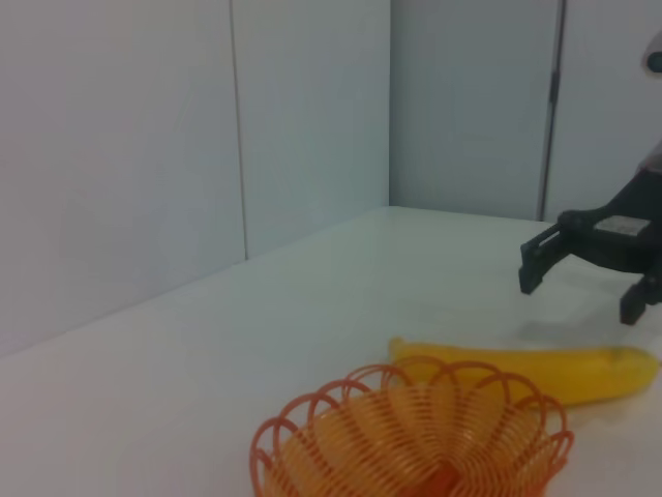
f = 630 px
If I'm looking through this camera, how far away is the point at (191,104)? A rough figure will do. 24 inches
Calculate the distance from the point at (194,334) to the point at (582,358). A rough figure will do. 12 inches
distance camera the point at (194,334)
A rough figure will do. 21 inches
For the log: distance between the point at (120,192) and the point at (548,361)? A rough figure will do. 15 inches
